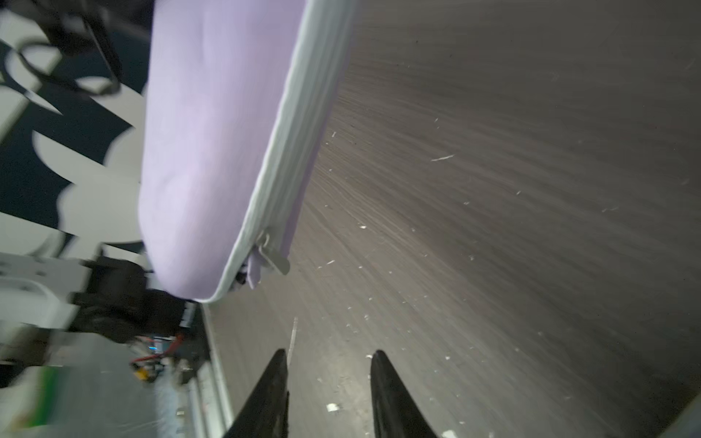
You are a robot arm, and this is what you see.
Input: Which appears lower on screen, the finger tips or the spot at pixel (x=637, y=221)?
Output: The finger tips
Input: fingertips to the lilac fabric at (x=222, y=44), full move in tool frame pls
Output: 33 millimeters left / 98 millimeters up / 19 millimeters forward
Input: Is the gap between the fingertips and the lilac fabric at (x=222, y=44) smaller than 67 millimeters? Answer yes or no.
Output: No
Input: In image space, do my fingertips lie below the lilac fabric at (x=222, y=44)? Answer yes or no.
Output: Yes
